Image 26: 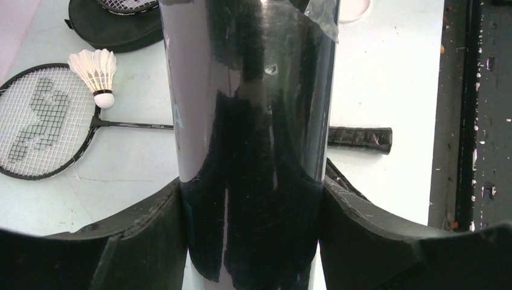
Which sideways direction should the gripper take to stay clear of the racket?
right
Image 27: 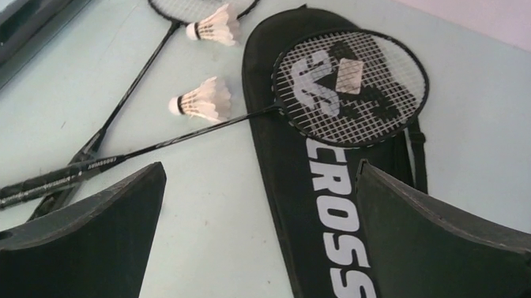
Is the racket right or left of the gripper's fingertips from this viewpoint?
right
